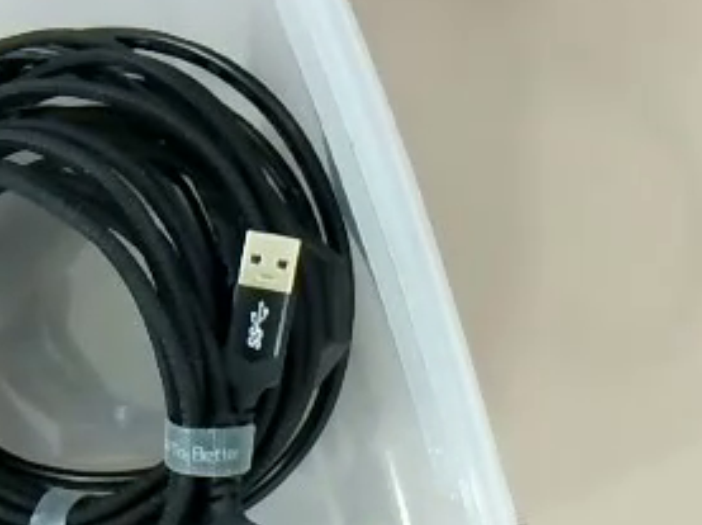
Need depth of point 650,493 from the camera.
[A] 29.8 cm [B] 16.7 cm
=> [A]
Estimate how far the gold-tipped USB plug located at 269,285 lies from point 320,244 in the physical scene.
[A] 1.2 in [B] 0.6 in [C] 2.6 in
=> [A]
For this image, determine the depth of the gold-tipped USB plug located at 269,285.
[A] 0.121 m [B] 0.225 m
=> [B]
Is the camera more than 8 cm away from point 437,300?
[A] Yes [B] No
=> [A]
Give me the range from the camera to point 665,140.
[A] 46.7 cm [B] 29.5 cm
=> [B]
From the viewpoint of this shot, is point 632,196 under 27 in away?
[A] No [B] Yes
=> [B]
